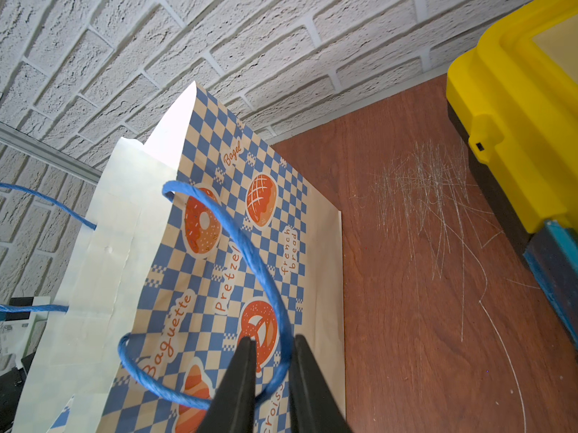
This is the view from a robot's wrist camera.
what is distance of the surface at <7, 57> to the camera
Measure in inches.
The depth is 16.7 inches.
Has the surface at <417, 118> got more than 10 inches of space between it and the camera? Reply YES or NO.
YES
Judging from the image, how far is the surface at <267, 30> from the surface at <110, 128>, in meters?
The distance is about 0.467 meters.
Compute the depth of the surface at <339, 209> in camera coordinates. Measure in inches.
It's roughly 15.7 inches from the lens.
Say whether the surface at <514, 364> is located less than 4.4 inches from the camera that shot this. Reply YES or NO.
NO
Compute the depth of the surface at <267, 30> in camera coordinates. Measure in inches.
The surface at <267, 30> sits about 14.9 inches away.
